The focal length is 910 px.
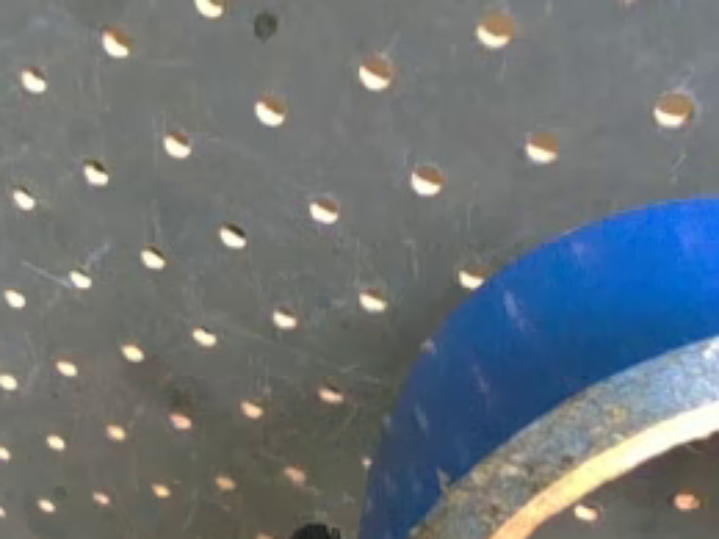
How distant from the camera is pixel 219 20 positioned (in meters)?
0.13

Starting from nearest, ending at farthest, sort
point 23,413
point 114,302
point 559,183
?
point 559,183
point 114,302
point 23,413

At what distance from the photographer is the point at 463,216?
13.9 centimetres

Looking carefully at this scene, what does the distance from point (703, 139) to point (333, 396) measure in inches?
3.23

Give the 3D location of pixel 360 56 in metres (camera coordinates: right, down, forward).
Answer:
(0.000, -0.030, 0.129)

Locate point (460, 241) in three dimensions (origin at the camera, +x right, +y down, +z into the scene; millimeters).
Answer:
(16, -4, 142)

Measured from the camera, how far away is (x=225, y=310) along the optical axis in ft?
0.54

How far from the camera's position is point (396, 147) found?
13.6cm

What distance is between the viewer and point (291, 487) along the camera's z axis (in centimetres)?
18.8

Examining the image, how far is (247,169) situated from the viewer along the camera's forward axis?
0.478ft

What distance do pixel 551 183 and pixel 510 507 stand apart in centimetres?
6.6

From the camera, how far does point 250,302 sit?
0.16 m

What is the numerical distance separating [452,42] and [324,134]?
0.082ft

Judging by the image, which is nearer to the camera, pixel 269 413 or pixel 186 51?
pixel 186 51

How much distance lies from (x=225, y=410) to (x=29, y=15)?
8.2 centimetres

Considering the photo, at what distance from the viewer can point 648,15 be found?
11.5 centimetres

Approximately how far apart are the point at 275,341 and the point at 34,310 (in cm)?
5.1

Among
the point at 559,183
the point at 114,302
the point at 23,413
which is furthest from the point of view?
the point at 23,413

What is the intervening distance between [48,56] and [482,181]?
7.2 cm

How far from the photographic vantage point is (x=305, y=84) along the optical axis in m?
0.13

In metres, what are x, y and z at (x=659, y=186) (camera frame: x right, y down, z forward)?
(0.042, -0.012, 0.127)

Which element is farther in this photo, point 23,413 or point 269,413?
point 23,413
